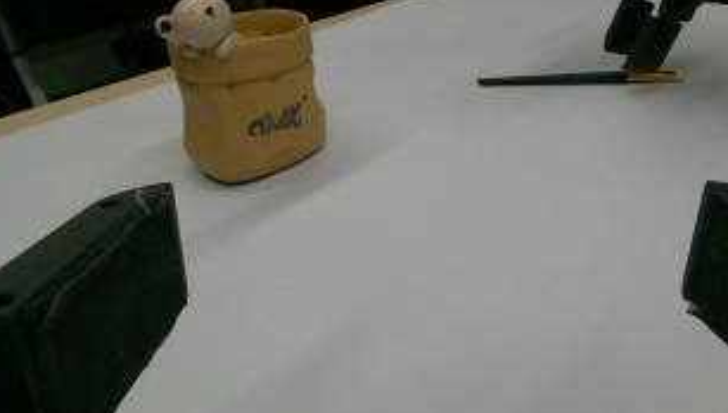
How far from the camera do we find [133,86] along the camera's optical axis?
498 mm

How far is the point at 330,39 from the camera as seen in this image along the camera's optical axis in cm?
51.2

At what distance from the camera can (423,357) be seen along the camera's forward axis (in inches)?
7.39

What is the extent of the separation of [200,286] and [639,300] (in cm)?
18.5

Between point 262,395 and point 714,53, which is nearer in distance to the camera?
point 262,395

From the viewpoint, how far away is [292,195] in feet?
0.935

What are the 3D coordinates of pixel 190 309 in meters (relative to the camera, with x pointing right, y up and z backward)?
(-0.072, -0.043, -0.220)

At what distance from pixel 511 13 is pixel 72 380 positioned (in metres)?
0.559

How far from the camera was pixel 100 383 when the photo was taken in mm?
73

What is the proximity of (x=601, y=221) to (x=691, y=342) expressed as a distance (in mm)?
74

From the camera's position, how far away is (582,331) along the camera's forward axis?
0.190 meters

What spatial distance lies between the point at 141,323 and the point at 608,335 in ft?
0.544

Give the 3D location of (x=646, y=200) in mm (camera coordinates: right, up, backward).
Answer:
(143, 3, -251)

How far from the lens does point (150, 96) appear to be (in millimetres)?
425

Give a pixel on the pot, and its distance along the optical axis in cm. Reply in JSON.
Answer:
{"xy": [247, 98], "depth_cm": 27.3}

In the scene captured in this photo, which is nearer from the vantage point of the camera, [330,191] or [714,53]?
[330,191]

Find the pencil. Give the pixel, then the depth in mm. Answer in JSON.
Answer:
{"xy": [572, 79], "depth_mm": 376}

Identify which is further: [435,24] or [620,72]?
[435,24]

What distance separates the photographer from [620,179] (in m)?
0.269
